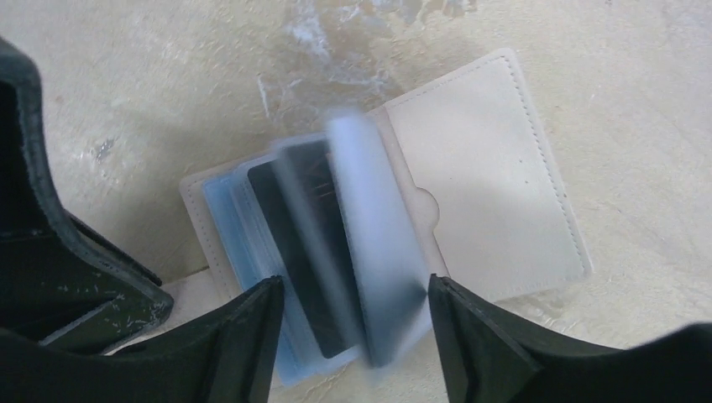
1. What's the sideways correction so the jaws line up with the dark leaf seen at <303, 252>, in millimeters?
left 22 millimeters
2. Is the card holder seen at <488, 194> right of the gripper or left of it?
right
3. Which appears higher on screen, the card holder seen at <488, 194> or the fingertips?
the card holder seen at <488, 194>
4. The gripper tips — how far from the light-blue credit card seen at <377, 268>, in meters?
approx. 0.020 meters
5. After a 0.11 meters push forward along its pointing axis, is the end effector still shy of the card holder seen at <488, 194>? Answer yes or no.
no
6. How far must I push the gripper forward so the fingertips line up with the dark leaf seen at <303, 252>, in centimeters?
approx. 1.4 centimeters
